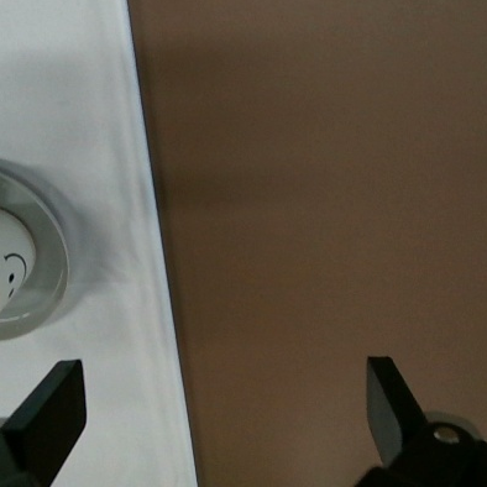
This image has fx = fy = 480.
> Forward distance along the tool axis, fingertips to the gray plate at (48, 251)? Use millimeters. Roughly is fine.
288 mm
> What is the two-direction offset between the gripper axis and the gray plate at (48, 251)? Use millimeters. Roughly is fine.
184 mm left; 30 mm down
